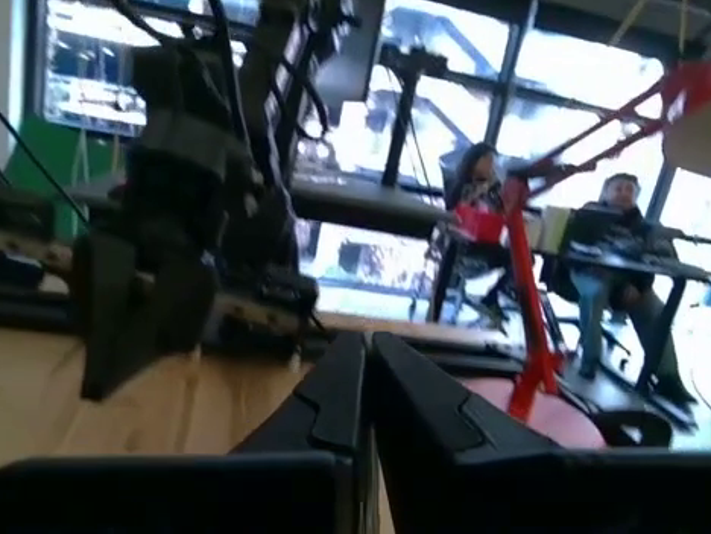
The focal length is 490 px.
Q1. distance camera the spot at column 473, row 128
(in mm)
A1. 3568 mm

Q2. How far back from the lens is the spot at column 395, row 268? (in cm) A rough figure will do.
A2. 334 cm

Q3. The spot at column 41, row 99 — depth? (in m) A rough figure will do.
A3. 2.30 m

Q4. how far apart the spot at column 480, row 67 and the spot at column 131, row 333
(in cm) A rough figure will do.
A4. 371 cm

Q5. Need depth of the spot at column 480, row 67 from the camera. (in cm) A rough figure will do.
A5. 351 cm

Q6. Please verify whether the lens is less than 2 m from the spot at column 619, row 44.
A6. no

